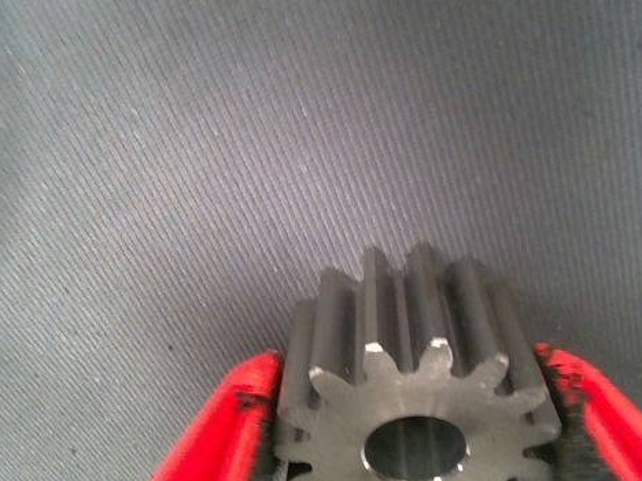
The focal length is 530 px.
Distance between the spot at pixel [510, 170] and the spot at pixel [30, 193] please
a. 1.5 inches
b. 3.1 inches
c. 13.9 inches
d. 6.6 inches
b. 3.1 inches
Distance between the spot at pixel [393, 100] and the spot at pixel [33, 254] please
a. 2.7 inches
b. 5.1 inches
a. 2.7 inches
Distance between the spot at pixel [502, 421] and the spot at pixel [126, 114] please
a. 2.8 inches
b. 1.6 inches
a. 2.8 inches
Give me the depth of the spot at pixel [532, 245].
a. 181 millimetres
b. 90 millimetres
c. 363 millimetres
b. 90 millimetres
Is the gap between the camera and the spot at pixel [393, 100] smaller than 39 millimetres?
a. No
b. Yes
a. No
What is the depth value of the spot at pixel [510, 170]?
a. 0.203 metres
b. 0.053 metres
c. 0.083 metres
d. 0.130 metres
c. 0.083 metres
